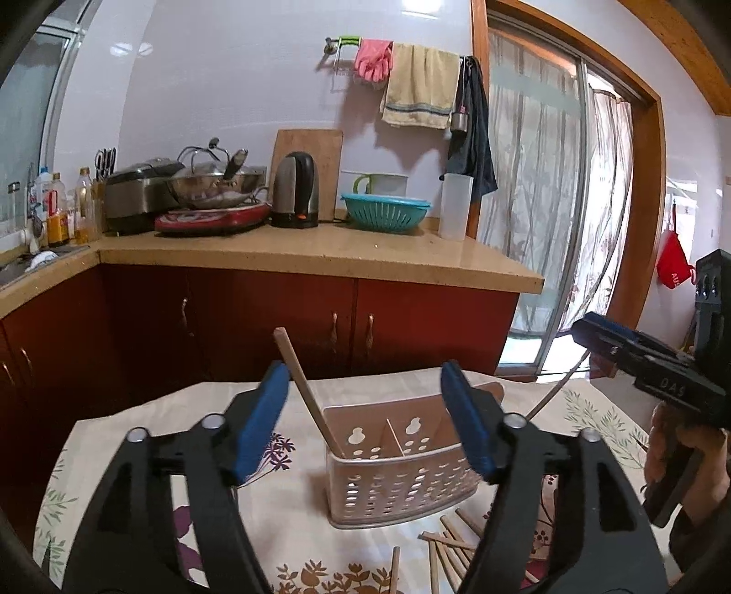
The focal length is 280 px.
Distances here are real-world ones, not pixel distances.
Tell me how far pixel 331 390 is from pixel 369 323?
6.57 inches

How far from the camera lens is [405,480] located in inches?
7.60

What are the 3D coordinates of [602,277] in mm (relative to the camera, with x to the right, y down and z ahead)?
(1558, -114, 1359)

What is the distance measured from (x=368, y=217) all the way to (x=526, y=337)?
3.950ft

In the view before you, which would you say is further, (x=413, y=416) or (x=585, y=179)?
(x=585, y=179)

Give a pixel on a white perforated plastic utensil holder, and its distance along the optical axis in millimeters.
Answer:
[401,474], 189 millimeters

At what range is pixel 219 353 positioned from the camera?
0.604 meters

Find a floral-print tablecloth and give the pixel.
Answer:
(109, 450)

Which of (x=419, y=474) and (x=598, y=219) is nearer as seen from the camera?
(x=419, y=474)

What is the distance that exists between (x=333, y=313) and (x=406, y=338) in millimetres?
165

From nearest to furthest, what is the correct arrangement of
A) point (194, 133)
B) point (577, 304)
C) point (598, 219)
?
point (194, 133), point (598, 219), point (577, 304)

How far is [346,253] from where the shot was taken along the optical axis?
54.1 cm

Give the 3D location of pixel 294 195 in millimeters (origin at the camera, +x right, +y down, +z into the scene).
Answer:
(-199, -281, 744)

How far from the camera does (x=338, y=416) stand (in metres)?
0.220

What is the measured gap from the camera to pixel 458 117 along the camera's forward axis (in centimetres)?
81.4

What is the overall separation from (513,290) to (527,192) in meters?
0.972

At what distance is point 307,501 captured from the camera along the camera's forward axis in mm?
249

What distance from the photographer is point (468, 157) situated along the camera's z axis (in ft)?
2.833

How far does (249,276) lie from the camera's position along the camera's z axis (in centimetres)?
53.7
